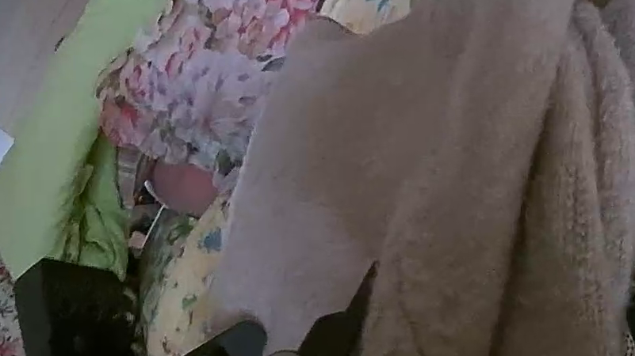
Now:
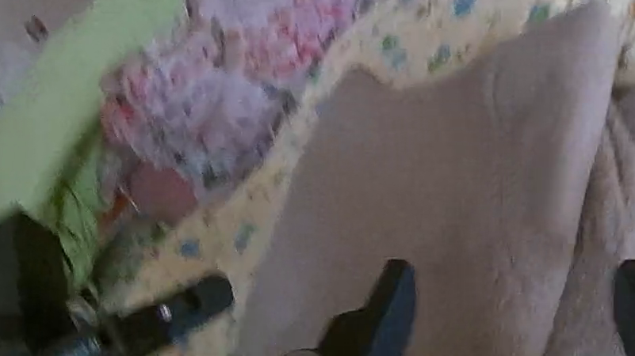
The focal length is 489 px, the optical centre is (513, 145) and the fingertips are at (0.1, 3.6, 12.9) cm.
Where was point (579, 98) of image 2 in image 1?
out of view
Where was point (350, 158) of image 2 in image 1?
[310, 119]
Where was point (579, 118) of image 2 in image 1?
[522, 24]
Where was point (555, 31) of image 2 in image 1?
out of view
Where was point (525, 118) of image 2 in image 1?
[465, 35]
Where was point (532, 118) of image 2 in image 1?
[471, 34]
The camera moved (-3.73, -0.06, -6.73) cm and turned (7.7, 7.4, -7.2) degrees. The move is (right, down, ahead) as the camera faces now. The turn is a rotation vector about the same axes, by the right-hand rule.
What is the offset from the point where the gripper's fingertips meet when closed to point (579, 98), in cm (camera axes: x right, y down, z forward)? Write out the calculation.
In image 1: out of view, so can't triangulate
Estimated depth ≈ 18.9 cm
Right of the camera = (x - centre x) × depth / focal length = (579 - 513) × 18.9 / 489 = 2.6 cm
Down from the camera = (y - centre y) × depth / focal length = (98 - 145) × 18.9 / 489 = -1.8 cm
From the fingertips = (right, down, depth) - fingertips = (2.6, -1.8, 18.9) - (0.1, 3.6, 12.9) = (2.5, -5.4, 6.0) cm
If I closed now, would that point be between the fingertips? no
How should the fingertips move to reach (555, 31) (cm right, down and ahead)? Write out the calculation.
In image 1: out of view, so can't triangulate
Estimated depth ≈ 22.8 cm
Right of the camera ≈ 2.0 cm
Down from the camera ≈ -5.5 cm
From the fingertips = (right, down, depth) - fingertips = (2.0, -5.5, 22.8) - (0.1, 3.6, 12.9) = (1.9, -9.1, 9.9) cm
If I closed now, would that point be between the fingertips? no
